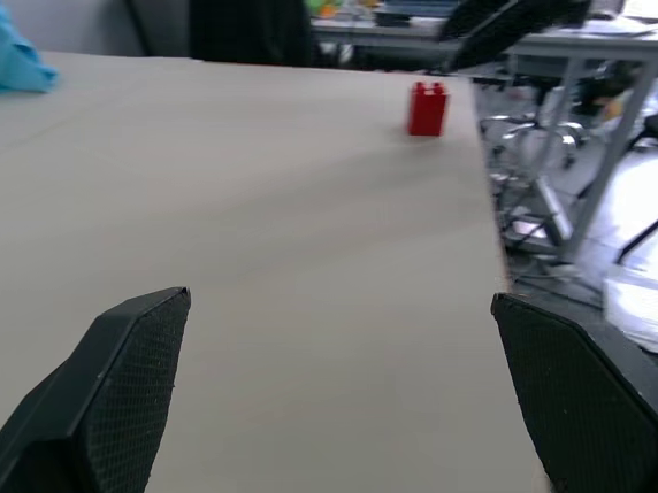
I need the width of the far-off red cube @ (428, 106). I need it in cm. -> 4 cm
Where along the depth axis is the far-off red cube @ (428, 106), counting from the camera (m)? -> 0.43 m
